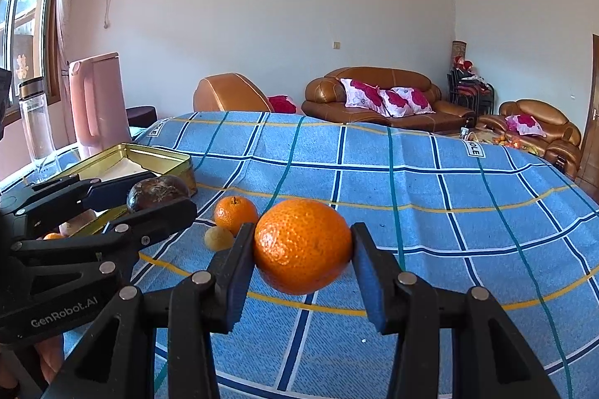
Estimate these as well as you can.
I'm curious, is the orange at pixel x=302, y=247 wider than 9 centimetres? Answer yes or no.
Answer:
no
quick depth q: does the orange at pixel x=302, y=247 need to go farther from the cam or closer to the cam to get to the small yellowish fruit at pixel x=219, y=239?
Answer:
farther
